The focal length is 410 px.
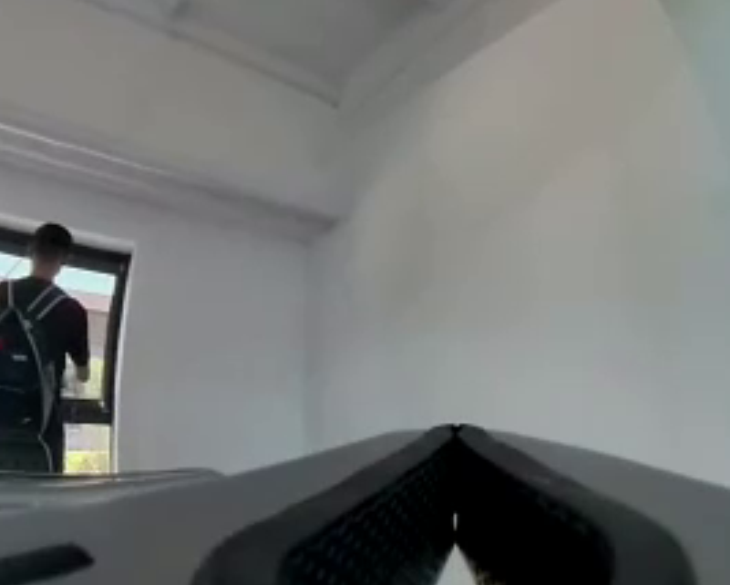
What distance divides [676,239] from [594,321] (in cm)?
33.7

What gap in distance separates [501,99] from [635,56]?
569 millimetres

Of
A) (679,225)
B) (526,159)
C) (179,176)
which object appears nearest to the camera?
(679,225)

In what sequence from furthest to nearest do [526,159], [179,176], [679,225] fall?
1. [179,176]
2. [526,159]
3. [679,225]

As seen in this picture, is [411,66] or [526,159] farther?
[411,66]

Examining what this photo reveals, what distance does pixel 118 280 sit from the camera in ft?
7.569

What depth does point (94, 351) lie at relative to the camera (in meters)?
2.207

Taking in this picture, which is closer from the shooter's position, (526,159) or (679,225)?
(679,225)

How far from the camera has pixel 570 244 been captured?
3.853 feet

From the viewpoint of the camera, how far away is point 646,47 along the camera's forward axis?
3.109 feet

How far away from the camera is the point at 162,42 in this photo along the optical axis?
2.250 meters

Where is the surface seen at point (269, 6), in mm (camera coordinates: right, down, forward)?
(-681, -1756, 2262)

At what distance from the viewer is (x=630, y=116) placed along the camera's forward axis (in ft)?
3.295

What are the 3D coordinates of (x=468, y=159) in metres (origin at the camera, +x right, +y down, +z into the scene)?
(0.415, -0.540, 1.587)

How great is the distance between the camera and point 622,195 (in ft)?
3.373

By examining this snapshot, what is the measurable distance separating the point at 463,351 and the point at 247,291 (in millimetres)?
1413

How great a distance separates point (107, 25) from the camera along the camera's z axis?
2058 millimetres

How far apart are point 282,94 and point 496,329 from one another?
7.311ft

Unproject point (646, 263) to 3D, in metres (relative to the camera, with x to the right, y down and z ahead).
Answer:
(0.760, -0.058, 0.957)

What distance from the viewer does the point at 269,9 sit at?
228.1 centimetres

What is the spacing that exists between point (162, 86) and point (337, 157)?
1145 millimetres

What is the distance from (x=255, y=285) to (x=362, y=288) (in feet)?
2.394

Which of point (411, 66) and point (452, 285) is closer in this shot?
point (452, 285)
